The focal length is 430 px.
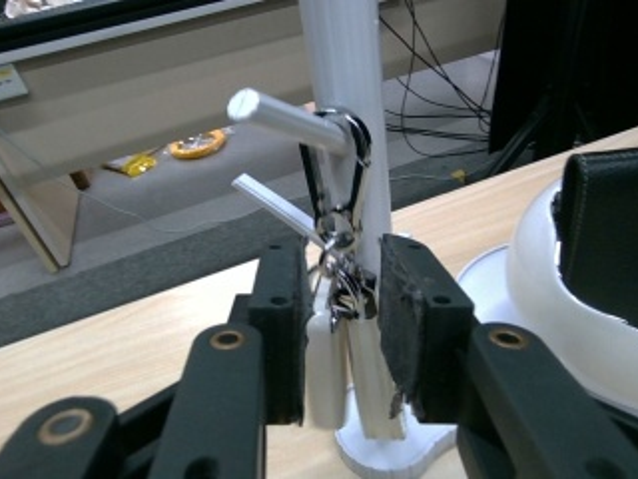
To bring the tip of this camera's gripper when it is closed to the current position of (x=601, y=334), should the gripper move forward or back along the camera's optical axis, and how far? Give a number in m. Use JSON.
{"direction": "forward", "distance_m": 0.076}

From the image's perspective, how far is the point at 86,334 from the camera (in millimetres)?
346

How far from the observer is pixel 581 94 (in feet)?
4.206

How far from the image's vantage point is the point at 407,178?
174.4cm

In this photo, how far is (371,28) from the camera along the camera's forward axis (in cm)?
11.3

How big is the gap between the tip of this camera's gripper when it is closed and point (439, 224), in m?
0.308

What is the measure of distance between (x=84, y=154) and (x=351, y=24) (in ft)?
4.785

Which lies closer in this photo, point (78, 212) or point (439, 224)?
point (439, 224)

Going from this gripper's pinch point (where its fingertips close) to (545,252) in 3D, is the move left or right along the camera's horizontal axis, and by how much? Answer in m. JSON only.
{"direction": "right", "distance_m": 0.104}

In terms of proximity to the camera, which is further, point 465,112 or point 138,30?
point 465,112

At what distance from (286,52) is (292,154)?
63.5cm

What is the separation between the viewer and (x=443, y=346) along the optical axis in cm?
7.7

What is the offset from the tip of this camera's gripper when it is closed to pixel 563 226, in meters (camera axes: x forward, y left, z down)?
(0.096, -0.110, -0.014)

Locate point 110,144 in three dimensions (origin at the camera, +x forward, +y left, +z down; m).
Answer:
(1.362, 0.667, -0.303)

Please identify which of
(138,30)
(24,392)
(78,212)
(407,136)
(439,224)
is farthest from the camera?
(407,136)

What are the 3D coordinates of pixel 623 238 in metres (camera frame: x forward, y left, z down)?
(0.201, -0.139, 0.000)

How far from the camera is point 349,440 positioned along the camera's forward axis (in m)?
0.237

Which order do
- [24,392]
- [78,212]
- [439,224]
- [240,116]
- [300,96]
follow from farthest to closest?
1. [78,212]
2. [300,96]
3. [439,224]
4. [24,392]
5. [240,116]

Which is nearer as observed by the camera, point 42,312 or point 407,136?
point 42,312

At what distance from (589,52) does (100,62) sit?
136.8cm

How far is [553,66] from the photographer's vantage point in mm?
1261

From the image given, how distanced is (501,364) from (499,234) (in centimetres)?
34.4

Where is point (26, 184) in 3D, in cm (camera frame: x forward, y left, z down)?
(131.3, 90.9, -17.0)

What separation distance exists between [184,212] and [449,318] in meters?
1.767

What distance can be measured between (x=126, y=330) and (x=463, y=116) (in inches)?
81.91

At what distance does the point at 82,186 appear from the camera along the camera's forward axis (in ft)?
6.474

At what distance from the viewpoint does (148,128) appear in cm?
138.9
